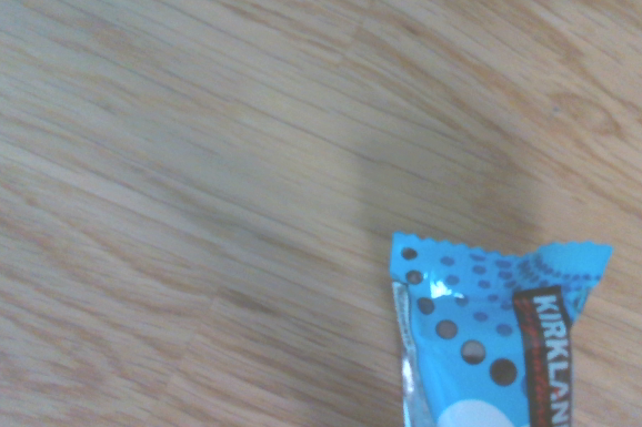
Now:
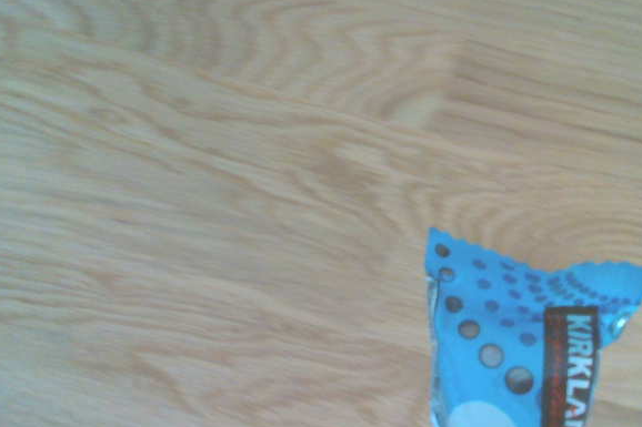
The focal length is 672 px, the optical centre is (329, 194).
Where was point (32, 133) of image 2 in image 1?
[460, 135]
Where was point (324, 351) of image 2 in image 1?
out of view
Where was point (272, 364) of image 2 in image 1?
out of view
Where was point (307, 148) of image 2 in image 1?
out of view
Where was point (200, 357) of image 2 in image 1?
out of view
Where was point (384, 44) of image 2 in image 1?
out of view
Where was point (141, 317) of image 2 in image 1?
out of view
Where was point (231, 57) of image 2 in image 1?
out of view
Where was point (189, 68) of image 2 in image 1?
out of view
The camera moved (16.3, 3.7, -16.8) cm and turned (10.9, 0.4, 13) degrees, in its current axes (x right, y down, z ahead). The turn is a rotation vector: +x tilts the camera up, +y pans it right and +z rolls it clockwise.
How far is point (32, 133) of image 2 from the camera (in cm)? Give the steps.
Match in image 1: (460, 135)
Lens distortion: small
With the camera's turn undone = (460, 135) rotated by (-10.9, -0.4, -13) degrees = (453, 235)
Disparity in x = 453 - 32 = 421 px
Pixels from centre = 453 - 329 = 124 px
Depth = (focal length * move right - pixels from centre * move ahead) / disparity = (672 * 16.3 - 124 * (-16.8)) / 421 = (10953.6 - (-2083.2)) / 421 = 13036.8 / 421 = 31.0 cm
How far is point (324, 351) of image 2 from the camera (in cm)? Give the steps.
Match in image 1: out of view, so can't triangulate
Depth: about 30.6 cm
